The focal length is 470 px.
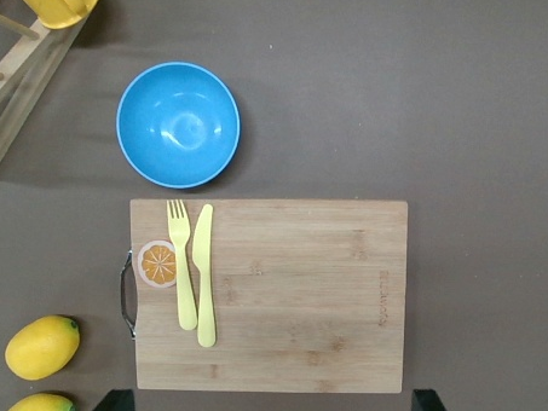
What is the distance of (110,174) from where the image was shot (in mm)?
580

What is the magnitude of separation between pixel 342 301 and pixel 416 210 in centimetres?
14.0

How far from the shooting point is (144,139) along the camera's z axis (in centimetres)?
54.4

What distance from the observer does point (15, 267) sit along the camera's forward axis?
60.0cm

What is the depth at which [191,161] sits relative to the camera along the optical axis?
1.822 ft

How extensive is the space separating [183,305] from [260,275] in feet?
0.33

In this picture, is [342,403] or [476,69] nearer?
[476,69]

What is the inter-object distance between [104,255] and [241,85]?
0.27 metres

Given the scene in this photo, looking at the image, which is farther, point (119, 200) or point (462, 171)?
point (119, 200)

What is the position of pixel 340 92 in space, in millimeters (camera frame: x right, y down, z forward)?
(78, -132, 550)

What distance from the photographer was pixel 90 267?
23.28 inches

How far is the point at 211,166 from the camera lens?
0.54 m

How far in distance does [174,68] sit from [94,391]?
1.357 ft

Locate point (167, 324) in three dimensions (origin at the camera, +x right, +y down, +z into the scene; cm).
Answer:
(-12.9, 14.6, 57.6)

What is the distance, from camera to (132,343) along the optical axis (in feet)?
1.95

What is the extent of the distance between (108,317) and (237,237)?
0.20 m

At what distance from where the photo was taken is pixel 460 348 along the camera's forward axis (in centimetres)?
55.9

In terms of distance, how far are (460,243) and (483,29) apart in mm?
250

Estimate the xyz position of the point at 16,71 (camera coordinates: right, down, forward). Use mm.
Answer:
(-272, -141, 517)

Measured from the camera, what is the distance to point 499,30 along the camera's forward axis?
0.53m
